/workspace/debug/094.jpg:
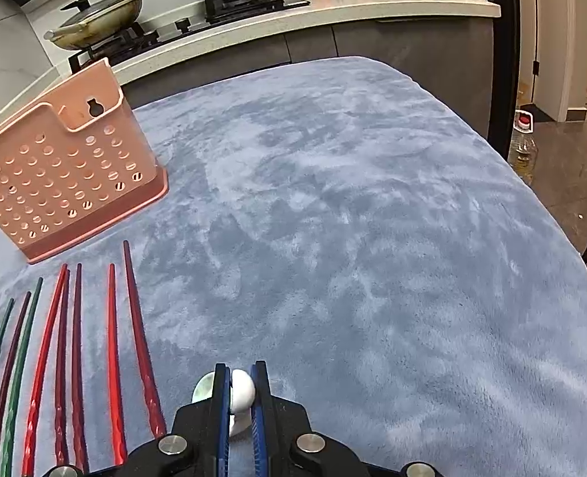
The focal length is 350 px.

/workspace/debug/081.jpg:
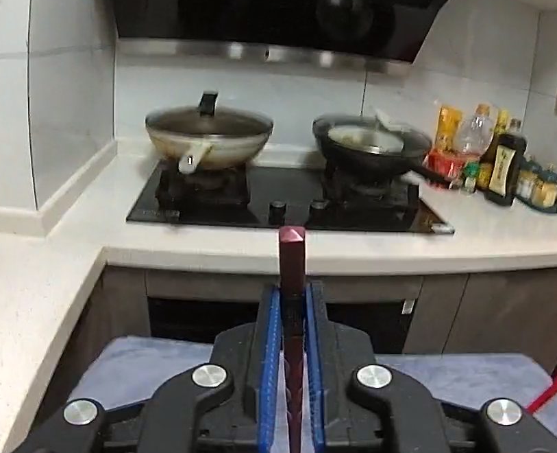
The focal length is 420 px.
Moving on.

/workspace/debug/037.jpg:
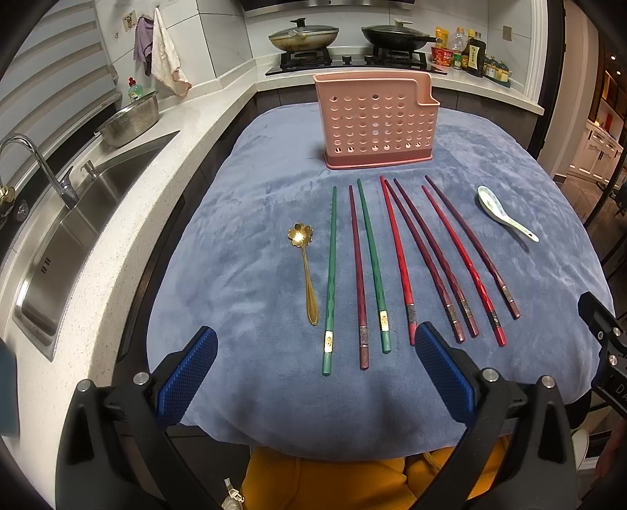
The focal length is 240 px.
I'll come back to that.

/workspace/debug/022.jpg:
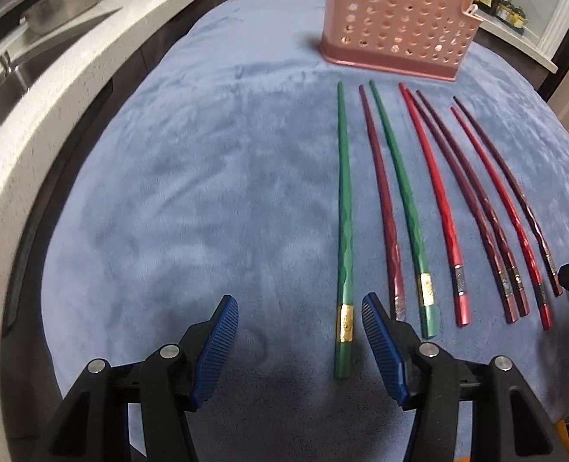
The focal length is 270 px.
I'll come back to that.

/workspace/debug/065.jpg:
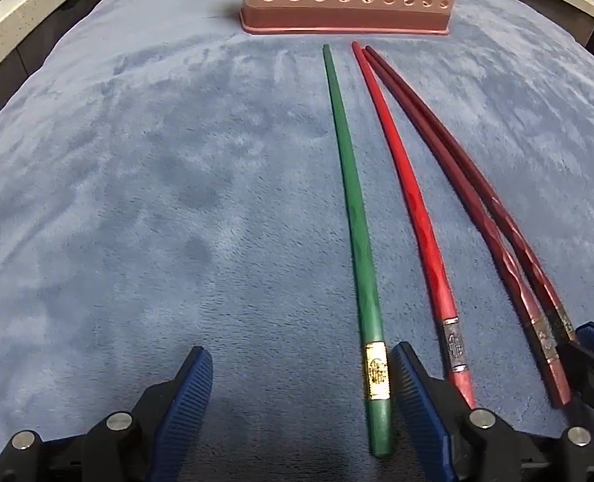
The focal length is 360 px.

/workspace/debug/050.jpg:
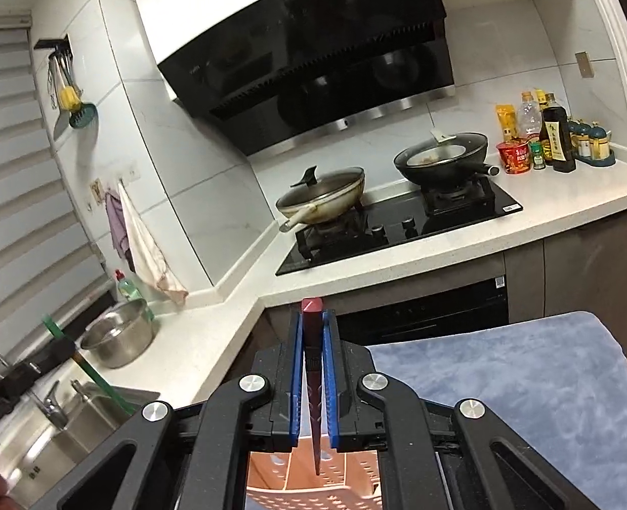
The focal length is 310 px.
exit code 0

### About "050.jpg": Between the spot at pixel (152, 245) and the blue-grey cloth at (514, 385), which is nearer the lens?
the blue-grey cloth at (514, 385)

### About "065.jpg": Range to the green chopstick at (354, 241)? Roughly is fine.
14 cm

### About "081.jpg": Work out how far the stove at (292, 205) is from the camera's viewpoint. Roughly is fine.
103 cm

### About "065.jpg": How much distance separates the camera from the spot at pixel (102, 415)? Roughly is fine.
10 cm

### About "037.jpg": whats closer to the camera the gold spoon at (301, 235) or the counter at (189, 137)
the gold spoon

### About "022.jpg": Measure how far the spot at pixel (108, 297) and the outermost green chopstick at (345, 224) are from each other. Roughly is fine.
16 cm

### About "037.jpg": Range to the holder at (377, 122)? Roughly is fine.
30 cm

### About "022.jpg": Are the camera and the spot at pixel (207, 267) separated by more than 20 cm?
no

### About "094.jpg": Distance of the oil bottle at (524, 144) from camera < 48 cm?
no

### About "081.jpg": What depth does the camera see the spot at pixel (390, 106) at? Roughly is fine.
131 cm

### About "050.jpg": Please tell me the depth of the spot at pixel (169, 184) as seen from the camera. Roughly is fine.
84 cm

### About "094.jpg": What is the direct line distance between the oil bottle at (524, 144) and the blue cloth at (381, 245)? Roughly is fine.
136 cm

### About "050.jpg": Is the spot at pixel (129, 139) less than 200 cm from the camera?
yes

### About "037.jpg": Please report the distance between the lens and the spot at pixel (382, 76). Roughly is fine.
28 cm

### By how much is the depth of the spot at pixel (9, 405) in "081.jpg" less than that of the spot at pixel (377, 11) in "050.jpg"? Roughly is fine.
28 cm

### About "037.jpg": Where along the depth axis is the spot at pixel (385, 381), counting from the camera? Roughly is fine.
18 cm

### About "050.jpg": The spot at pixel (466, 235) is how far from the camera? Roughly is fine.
73 cm

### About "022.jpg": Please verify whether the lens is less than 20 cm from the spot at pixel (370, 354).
yes

